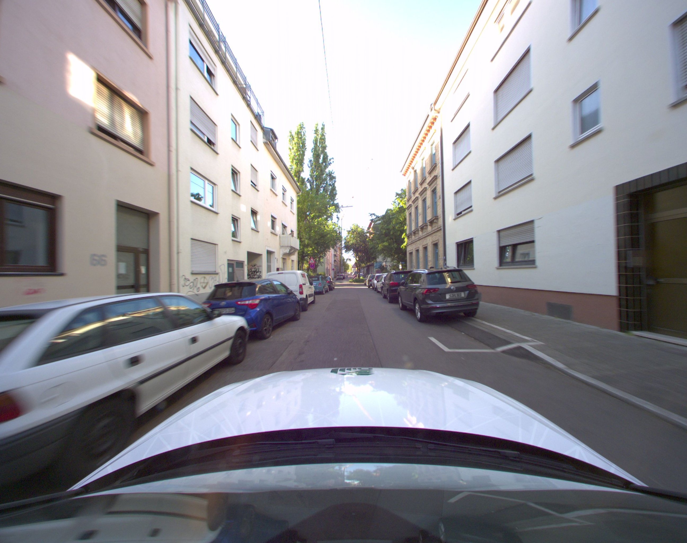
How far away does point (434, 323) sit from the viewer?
798 centimetres

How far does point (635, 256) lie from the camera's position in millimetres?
5344

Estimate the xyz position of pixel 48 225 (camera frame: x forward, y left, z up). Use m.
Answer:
(5.52, 6.44, 0.94)

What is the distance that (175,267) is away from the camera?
8968 millimetres

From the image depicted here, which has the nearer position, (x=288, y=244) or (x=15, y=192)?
(x=15, y=192)

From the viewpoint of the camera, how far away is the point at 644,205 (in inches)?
211

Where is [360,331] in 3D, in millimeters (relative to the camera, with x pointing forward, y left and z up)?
(7125, -331, -1671)

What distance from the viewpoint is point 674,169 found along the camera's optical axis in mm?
4507

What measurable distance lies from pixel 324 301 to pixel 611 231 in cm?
1213

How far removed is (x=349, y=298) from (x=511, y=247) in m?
8.86

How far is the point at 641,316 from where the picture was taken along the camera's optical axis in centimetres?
529

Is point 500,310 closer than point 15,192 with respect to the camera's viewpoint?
No

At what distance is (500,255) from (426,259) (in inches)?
406

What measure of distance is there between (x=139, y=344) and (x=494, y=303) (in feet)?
36.8

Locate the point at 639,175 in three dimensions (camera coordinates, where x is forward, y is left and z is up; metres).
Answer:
(5.10, -5.78, 1.85)

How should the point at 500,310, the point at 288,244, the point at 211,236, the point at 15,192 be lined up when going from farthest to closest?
the point at 288,244 > the point at 211,236 > the point at 500,310 > the point at 15,192

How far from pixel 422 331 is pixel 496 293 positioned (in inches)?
201

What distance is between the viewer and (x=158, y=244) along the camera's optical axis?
8293mm

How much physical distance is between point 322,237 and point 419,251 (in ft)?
57.1

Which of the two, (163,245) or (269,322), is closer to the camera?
(269,322)

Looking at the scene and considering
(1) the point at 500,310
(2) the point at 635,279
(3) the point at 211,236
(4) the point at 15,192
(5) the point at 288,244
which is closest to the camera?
(4) the point at 15,192

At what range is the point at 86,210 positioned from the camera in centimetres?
601

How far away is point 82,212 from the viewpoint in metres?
5.91
